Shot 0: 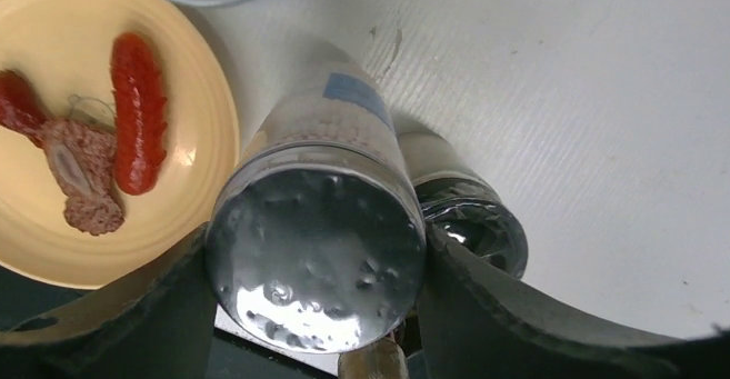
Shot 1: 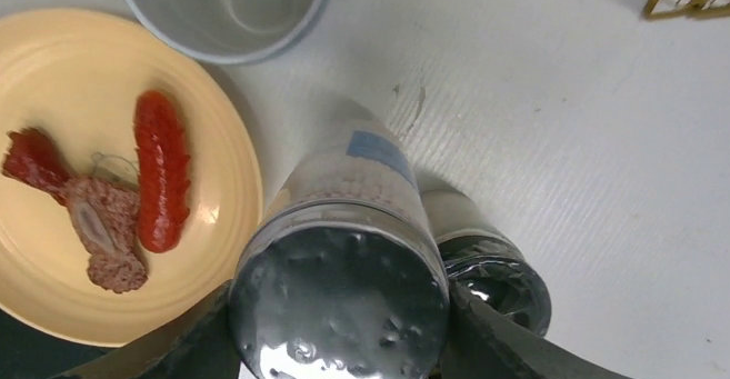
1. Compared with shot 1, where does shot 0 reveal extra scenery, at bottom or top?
Bottom.
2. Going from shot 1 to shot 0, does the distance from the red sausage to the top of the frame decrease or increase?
Decrease.
